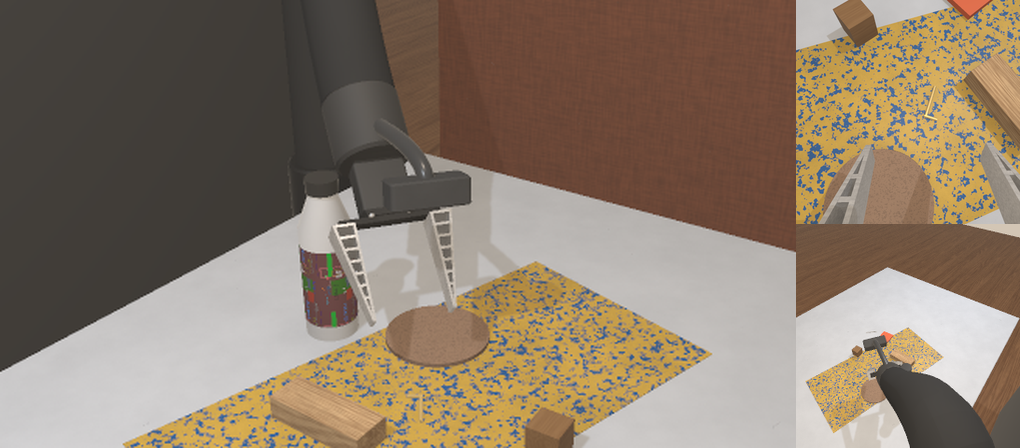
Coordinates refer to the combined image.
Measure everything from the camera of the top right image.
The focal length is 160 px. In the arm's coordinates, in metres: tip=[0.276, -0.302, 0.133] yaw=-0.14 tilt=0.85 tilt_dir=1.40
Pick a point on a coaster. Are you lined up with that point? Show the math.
Coaster: at (892, 190)
Spot straight below the gripper: (920, 150)
Gap right in the picture ≈ -0.026 m
Gap up in the picture ≈ -0.035 m
Picture right, in the arm's axes = (cos(yaw), sin(yaw)) = (cos(-0.14), sin(-0.14)) = (0.990, -0.140)
Picture up, in the arm's axes = (-sin(yaw), cos(yaw)) = (0.140, 0.990)
Move = gap right × picture right + gap up × picture up = -0.026 × (0.990, -0.140) + (-0.035) × (0.140, 0.990) = (-0.031, -0.031) m
Goal = tip + move = (0.276, -0.302) + (-0.031, -0.031) = (0.245, -0.333) m
Length of the move = √((-0.031)² + (-0.031)²) = 0.044 m
Lined up (within 0.02 m)? 0.044 ≥ 0.02, so no
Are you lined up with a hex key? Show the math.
Hex key: at (929, 105)
Spot straight below the gripper: (920, 150)
Gap right in the picture ≈ 0.011 m
Gap up in the picture ≈ 0.044 m
Picture right, in the arm's axes = (cos(yaw), sin(yaw)) = (cos(-0.14), sin(-0.14)) = (0.990, -0.140)
Picture up, in the arm's axes = (-sin(yaw), cos(yaw)) = (0.140, 0.990)
Move = gap right × picture right + gap up × picture up = 0.011 × (0.990, -0.140) + 0.044 × (0.140, 0.990) = (0.017, 0.042) m
Goal = tip + move = (0.276, -0.302) + (0.017, 0.042) = (0.293, -0.260) m
Length of the move = √(0.017² + 0.042²) = 0.045 m
Lined up (within 0.02 m)? 0.045 ≥ 0.02, so no
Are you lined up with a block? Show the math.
Block: at (1013, 105)
Spot straight below the gripper: (920, 150)
Gap right in the picture ≈ 0.085 m
Gap up in the picture ≈ 0.038 m
Picture right, in the arm's axes = (cos(yaw), sin(yaw)) = (cos(-0.14), sin(-0.14)) = (0.990, -0.140)
Picture up, in the arm's axes = (-sin(yaw), cos(yaw)) = (0.140, 0.990)
Move = gap right × picture right + gap up × picture up = 0.085 × (0.990, -0.140) + 0.038 × (0.140, 0.990) = (0.089, 0.026) m
Goal = tip + move = (0.276, -0.302) + (0.089, 0.026) = (0.365, -0.276) m
Length of the move = √(0.089² + 0.026²) = 0.093 m
Lined up (within 0.02 m)? 0.093 ≥ 0.02, so no
